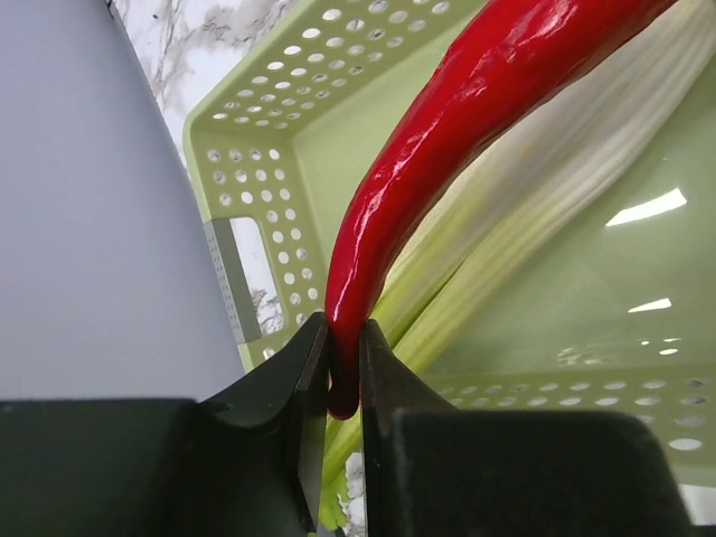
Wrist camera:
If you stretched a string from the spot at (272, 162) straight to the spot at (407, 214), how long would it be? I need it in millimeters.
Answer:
222 mm
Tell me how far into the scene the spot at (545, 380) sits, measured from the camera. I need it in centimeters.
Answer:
21.8 cm
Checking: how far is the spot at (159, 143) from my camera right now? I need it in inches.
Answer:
20.0 in
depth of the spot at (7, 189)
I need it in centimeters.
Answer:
38.7 cm
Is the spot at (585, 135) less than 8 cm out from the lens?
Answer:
no
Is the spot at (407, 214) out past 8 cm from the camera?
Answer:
yes
